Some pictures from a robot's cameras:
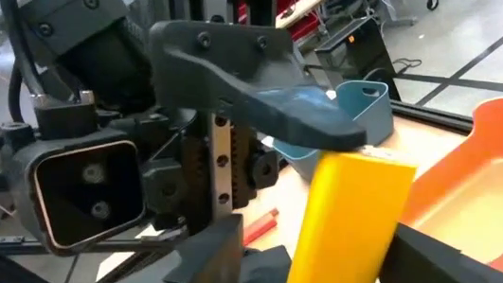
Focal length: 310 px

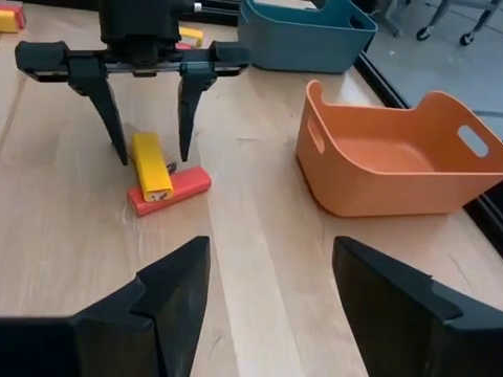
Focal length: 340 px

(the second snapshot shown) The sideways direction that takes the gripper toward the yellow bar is left.
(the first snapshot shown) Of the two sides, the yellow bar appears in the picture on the right.
